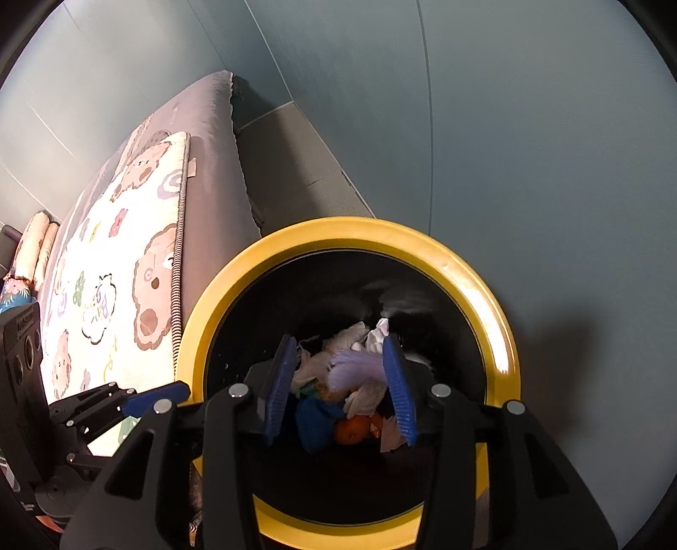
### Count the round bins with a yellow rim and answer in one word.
One

### Are the camera and the bin seen at (x=487, y=305) separated by more than 300 mm?
No

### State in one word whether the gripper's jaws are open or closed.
Open

### What's the depth of the spot seen at (x=315, y=417) in this frame?
Approximately 316 mm

### I want to know how far the spot at pixel (x=201, y=356) is from the camera.
Approximately 200 mm

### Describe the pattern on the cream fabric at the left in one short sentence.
It has brown cartoon animals and small colourful shapes printed on it.

